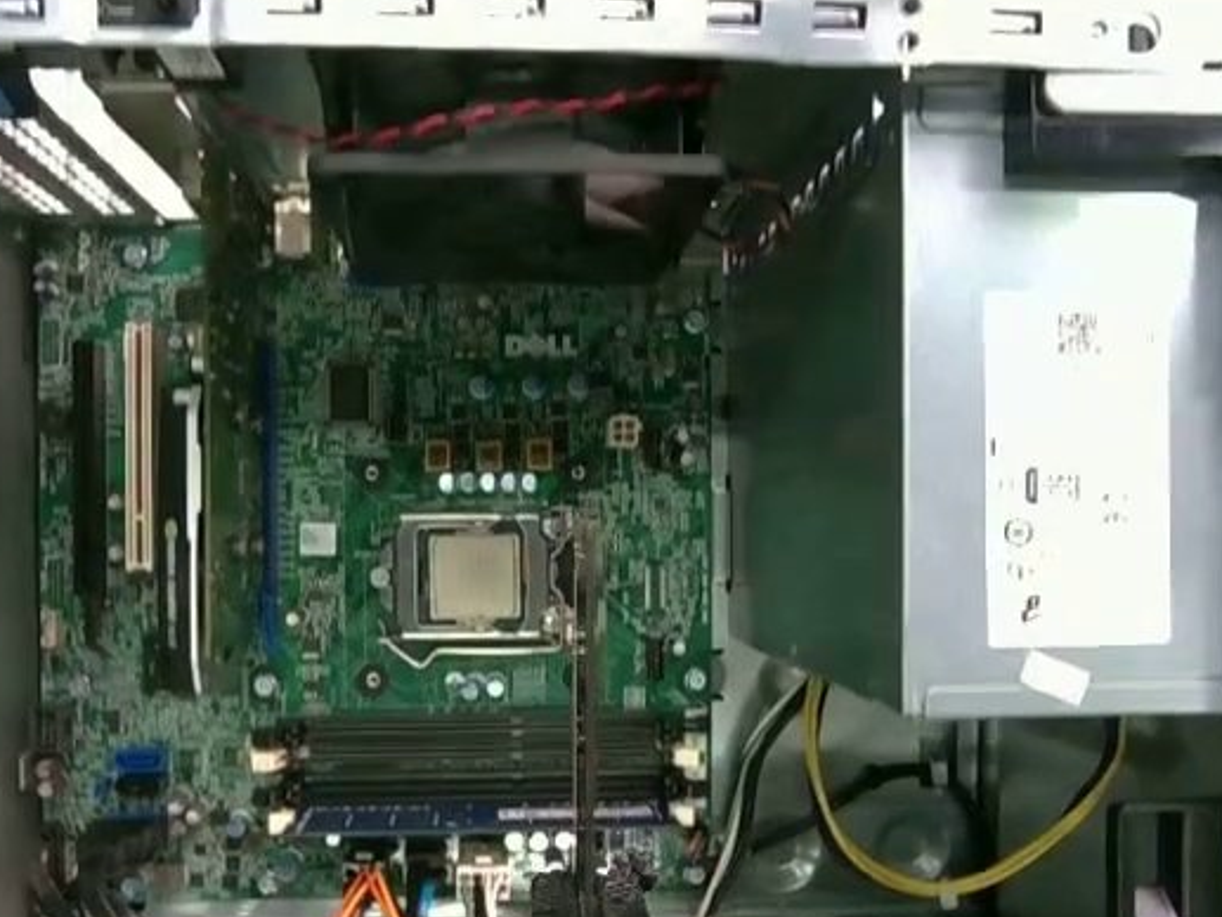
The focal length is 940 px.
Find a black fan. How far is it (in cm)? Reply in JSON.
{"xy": [575, 178], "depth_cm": 21.5}
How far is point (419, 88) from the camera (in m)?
0.20
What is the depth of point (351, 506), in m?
0.34
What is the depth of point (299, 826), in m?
0.32
